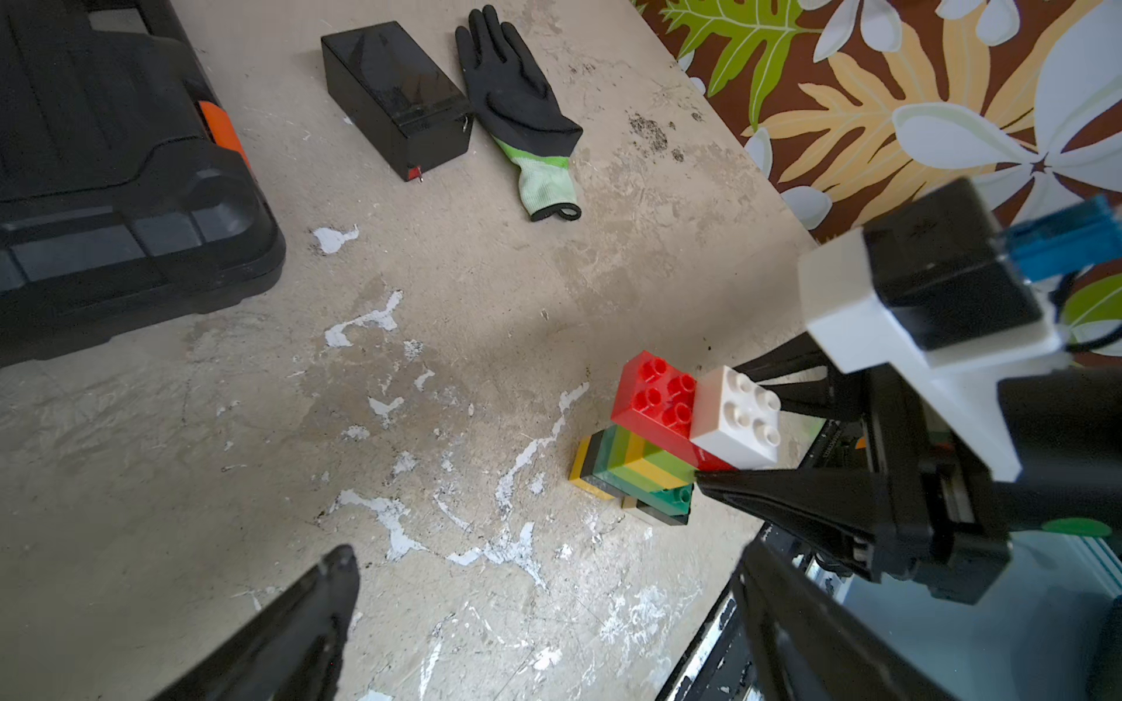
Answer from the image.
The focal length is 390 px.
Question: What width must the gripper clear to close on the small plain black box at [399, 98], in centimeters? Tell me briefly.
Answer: Something like 7.9 centimetres.

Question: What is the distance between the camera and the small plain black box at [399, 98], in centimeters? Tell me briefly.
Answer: Depth: 29.7 centimetres.

